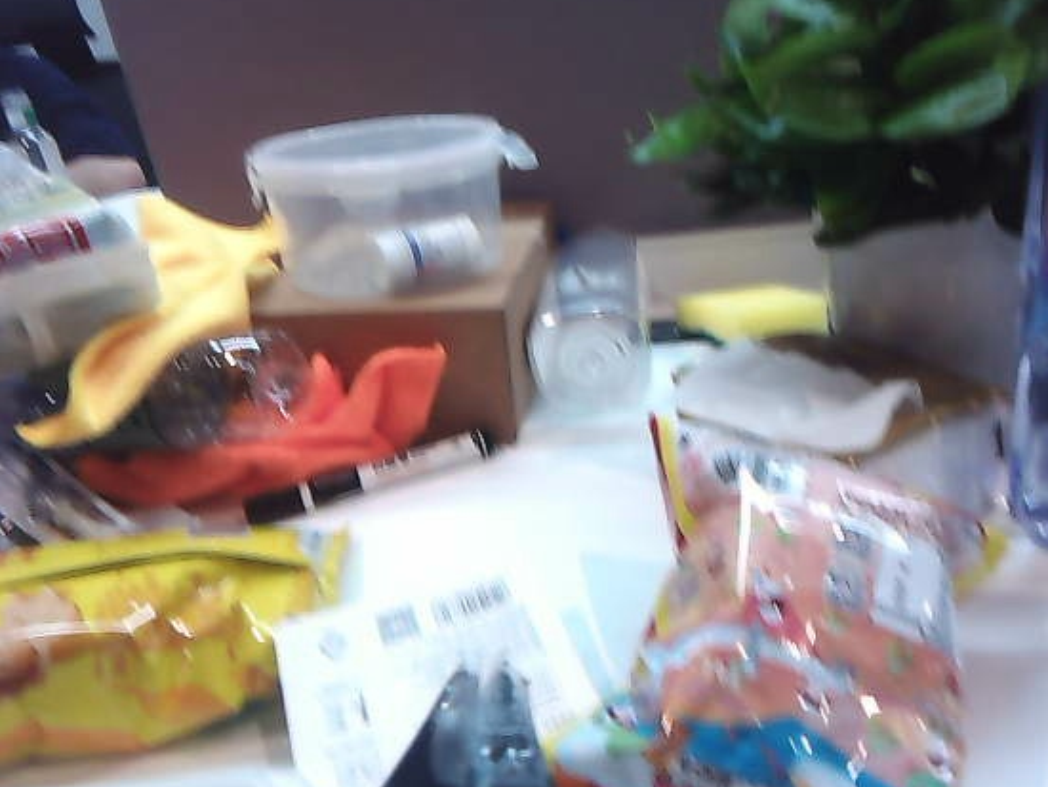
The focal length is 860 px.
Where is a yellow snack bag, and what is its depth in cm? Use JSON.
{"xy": [86, 646], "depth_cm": 32.5}
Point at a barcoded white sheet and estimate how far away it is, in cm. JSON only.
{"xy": [366, 667], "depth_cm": 32.3}
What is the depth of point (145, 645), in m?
0.331
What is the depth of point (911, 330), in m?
0.441
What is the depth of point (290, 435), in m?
0.489
